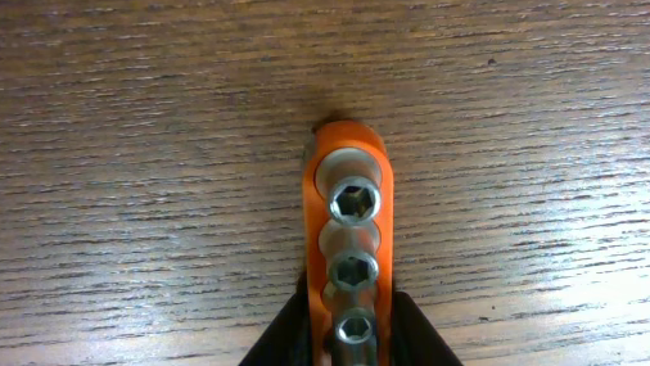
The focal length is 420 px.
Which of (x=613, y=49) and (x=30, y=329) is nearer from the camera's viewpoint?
(x=613, y=49)

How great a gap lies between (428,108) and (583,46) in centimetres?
3.1

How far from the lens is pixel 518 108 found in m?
0.078

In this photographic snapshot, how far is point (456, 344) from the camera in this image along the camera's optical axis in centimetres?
10.4

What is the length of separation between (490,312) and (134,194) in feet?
0.277

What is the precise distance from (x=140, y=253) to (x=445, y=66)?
0.074m

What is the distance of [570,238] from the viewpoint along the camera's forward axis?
9.1 centimetres

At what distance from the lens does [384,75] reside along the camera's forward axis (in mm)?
76

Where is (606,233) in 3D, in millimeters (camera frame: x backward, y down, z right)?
(-90, 11, 64)

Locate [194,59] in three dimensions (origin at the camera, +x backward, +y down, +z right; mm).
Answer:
(-75, -22, -23)

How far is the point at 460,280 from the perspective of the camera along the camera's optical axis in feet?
0.313

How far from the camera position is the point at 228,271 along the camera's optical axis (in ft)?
0.310

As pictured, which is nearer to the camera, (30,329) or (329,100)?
(329,100)

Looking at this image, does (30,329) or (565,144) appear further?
(30,329)

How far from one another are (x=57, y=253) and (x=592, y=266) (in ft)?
0.393

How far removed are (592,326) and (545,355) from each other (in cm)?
1.4

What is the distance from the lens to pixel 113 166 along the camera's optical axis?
0.277 ft

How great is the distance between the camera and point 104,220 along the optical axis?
0.090 metres

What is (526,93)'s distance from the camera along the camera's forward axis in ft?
0.253

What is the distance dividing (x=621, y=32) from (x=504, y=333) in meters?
0.073

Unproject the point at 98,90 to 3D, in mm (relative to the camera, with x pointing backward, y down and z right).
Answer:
(-78, -17, -41)
